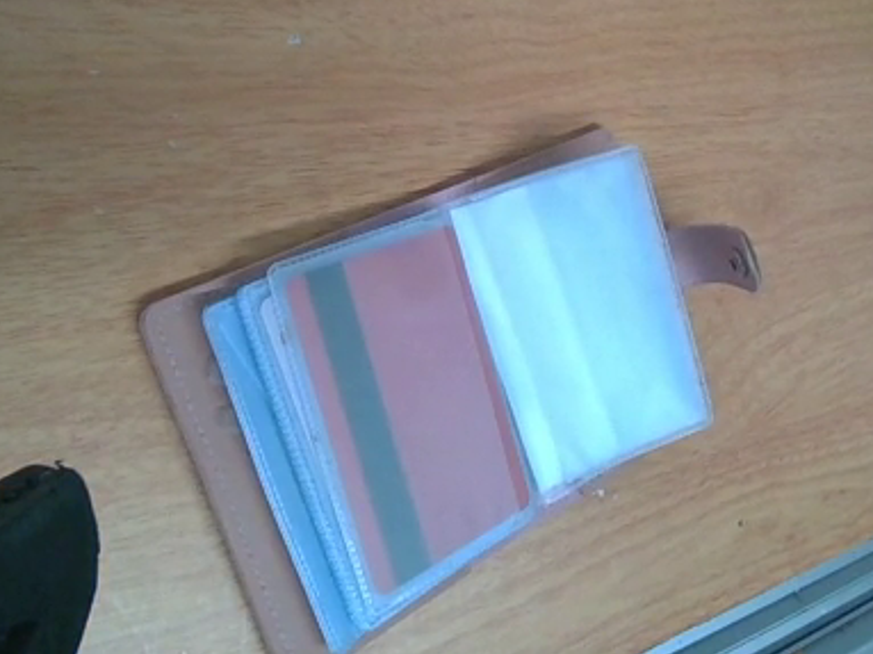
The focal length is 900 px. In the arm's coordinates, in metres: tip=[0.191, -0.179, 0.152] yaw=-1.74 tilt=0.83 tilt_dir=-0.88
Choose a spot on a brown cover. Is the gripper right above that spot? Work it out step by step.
Brown cover: pixel (710, 256)
Going straight down, the gripper lands at: (160, 410)
Error right in the picture ~ 0.168 m
Error up in the picture ~ 0.045 m
Picture right, in the arm's axes = (cos(yaw), sin(yaw)) = (cos(-1.74), sin(-1.74)) = (-0.168, -0.986)
Picture up, in the arm's axes = (-sin(yaw), cos(yaw)) = (0.986, -0.168)
Move = error right * picture right + error up * picture up = 0.168 * (-0.168, -0.986) + 0.045 * (0.986, -0.168) = (0.016, -0.173) m
New position = tip + move = (0.191, -0.179) + (0.016, -0.173) = (0.207, -0.352) m
Length of the move = sqrt(0.016**2 + (-0.173)**2) = 0.174 m
Lined up (within 0.02 m)? 0.174 >= 0.02, so no
